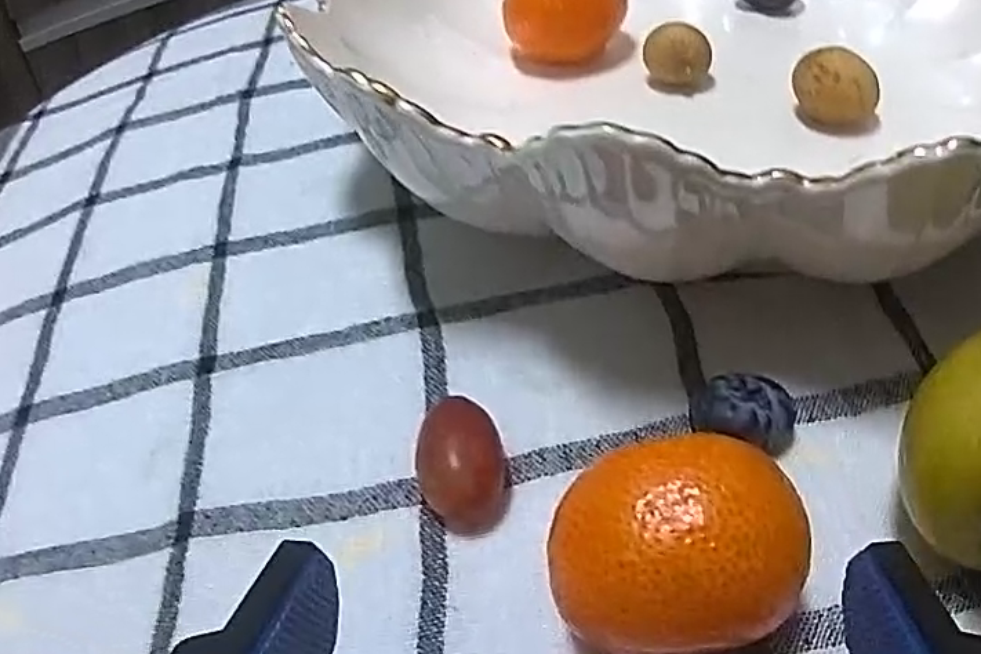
Scanning the image column by column from left to right, which do you reach first, the yellow-green fruit at pixel (x=978, y=491) or the small red tomato at pixel (x=457, y=449)? The small red tomato.
If I'm facing the camera, should I look to my left or right of the blueberry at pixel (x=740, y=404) to find the small red tomato at pixel (x=457, y=449)? Right.
Wiping the photo from its right edge toward its left edge, which gets reached sooner, the yellow-green fruit at pixel (x=978, y=491) or the mandarin at pixel (x=679, y=548)? The yellow-green fruit.
Hit the blueberry sideways toward the nearest side edge of the frame. Which way is that, right or left? Right.
Relative to the mandarin at pixel (x=679, y=548), is the camera's pointing error a rightward one? No.
